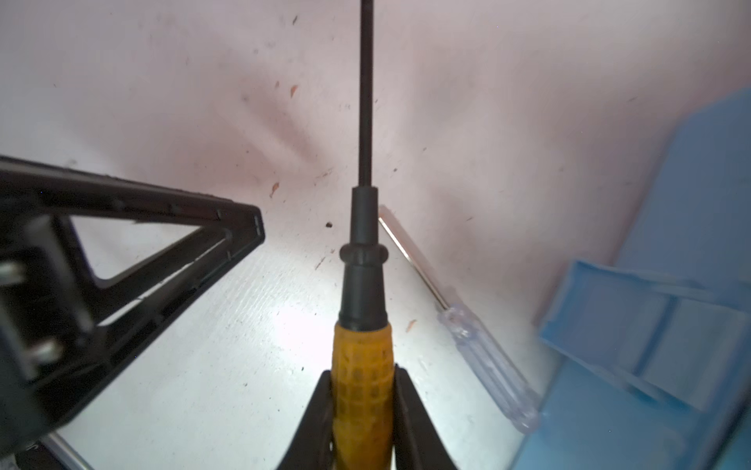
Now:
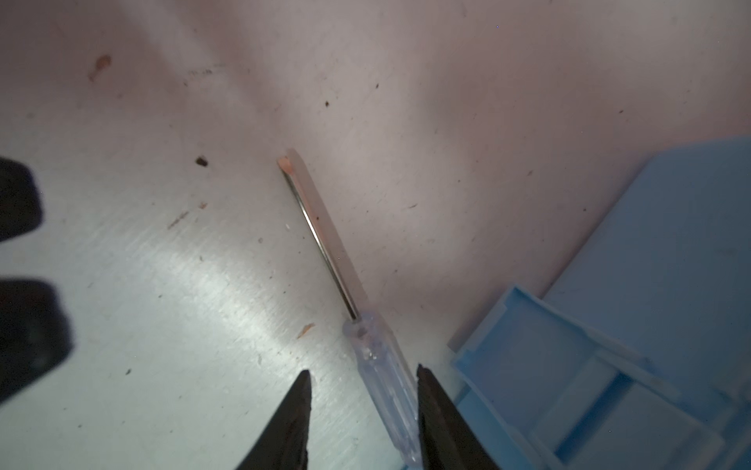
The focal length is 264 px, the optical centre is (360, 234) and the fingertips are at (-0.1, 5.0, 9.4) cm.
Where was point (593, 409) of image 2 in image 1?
[657, 332]
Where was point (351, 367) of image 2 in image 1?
[452, 351]
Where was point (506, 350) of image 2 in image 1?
[583, 313]
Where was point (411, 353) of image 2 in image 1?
[500, 334]
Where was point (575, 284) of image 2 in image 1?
[635, 245]
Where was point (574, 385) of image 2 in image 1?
[639, 319]
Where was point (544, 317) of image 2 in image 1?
[607, 277]
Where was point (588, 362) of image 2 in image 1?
[648, 299]
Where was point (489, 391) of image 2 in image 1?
[575, 349]
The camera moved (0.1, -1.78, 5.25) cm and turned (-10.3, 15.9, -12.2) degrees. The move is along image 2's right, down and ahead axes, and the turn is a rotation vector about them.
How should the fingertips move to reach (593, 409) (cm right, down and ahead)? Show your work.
Match in image 1: (657, 332)
Lens distortion: small
Without the rotation = (657, 332) rotated by (10.3, -15.9, 12.2) degrees = (503, 305)
Disparity in y = 305 - 409 = -104 px
Pixels from centre = 305 - 234 = 71 px
Depth = (focal length * move down - pixels from centre * move ahead) / disparity = (264 * (-1.78) - 71 * 5.25) / (-104) = (-469.92 - 372.75) / (-104) = -842.67 / (-104) = 8.1 cm
Right of the camera: about 7.2 cm
Down from the camera: about 5.1 cm
Offset = (right, down, depth) - fingertips = (7.2, 5.1, 8.1) - (-0.1, 5.0, 9.4) = (7.3, 0.1, -1.3) cm
Between the fingers? no
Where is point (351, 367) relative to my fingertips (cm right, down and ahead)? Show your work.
Match in image 1: (452, 351)
Lens distortion: small
Without the rotation = (452, 351) rotated by (10.3, -15.9, 12.2) degrees = (354, 302)
Disparity in y = 302 - 367 = -65 px
Pixels from centre = 302 - 234 = 68 px
Depth = (focal length * move down - pixels from centre * move ahead) / disparity = (264 * (-1.78) - 68 * 5.25) / (-65) = (-469.92 - 357) / (-65) = -826.92 / (-65) = 12.7 cm
Right of the camera: about -0.4 cm
Down from the camera: about 6.0 cm
Offset = (right, down, depth) - fingertips = (-0.4, 6.0, 12.7) - (-0.1, 5.0, 9.4) = (-0.3, 1.0, 3.3) cm
Between the fingers? no
